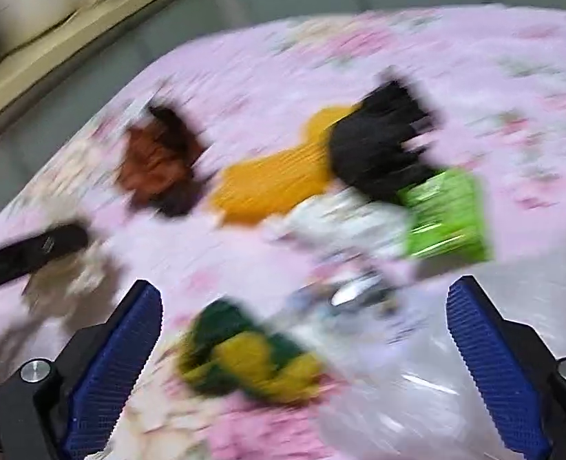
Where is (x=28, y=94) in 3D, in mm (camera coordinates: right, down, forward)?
(-441, -216, 605)

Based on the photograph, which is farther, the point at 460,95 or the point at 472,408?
the point at 460,95

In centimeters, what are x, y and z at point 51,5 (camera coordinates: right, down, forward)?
(-64.1, -58.0, 90.2)

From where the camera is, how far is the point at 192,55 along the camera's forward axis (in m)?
0.566

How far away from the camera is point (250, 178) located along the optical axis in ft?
0.961

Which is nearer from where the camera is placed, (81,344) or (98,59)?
(81,344)

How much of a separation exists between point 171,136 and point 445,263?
204 mm

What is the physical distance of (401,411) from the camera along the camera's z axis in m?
0.166

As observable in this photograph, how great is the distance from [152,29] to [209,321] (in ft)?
3.019

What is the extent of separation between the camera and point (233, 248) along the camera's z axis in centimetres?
27.4

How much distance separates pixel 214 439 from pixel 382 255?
5.26 inches

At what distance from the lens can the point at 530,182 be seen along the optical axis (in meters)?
0.232

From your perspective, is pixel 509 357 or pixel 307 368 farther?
pixel 307 368

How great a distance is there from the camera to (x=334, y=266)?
239 millimetres

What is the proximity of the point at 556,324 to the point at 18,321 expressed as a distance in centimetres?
34.6

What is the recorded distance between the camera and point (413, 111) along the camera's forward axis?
23.2cm

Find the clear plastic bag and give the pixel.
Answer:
(418, 412)

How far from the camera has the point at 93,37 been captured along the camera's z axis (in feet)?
2.355
